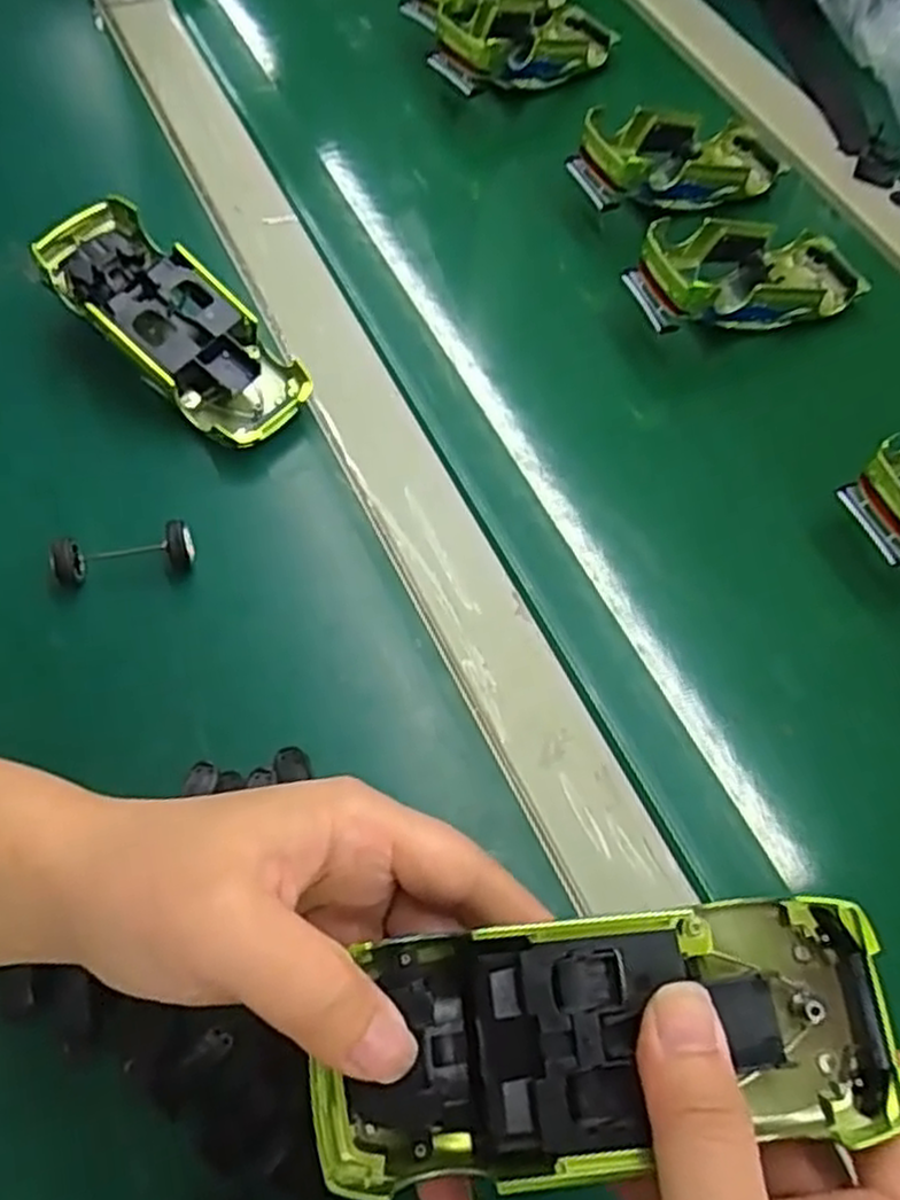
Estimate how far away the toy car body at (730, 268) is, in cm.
44.5
